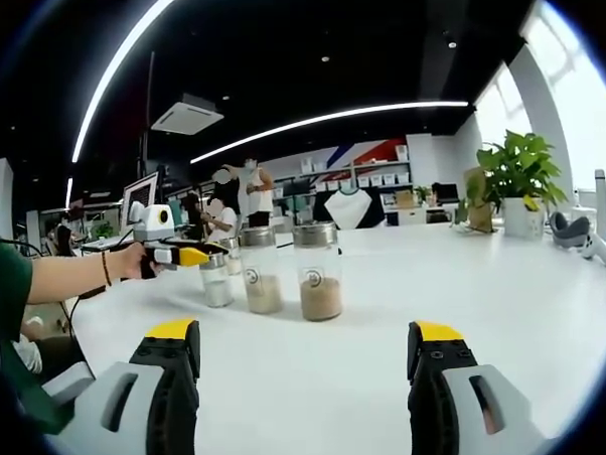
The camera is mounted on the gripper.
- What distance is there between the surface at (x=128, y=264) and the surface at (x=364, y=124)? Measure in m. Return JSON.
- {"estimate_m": 4.95}
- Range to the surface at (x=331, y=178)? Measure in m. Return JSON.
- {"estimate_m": 4.97}
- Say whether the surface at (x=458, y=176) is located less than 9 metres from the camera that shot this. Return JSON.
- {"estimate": true}
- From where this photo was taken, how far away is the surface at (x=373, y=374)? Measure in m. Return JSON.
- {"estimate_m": 0.14}
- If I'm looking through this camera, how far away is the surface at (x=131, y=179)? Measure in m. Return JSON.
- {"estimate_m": 3.09}
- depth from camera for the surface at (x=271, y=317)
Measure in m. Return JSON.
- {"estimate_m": 0.28}
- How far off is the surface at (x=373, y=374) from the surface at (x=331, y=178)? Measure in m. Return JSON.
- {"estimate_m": 5.04}
